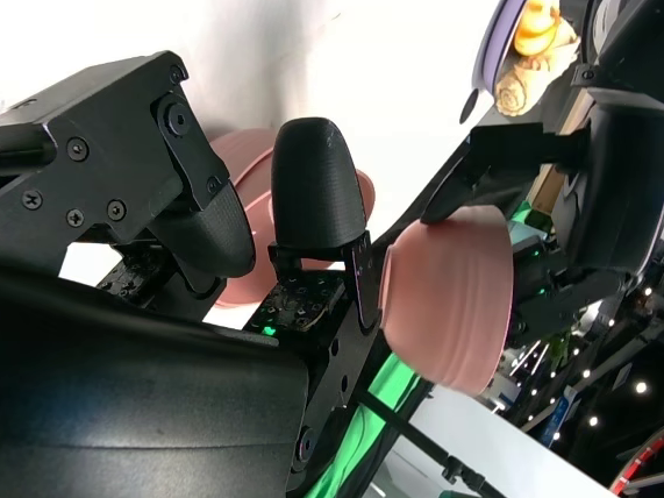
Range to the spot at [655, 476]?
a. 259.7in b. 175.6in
b.

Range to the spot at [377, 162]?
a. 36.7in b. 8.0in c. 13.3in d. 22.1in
d.

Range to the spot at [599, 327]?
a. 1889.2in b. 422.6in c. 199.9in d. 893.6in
c.

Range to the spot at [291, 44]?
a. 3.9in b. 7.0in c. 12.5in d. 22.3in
c.

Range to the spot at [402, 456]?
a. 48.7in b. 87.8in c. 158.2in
b.

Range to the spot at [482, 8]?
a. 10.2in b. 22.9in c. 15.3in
b.

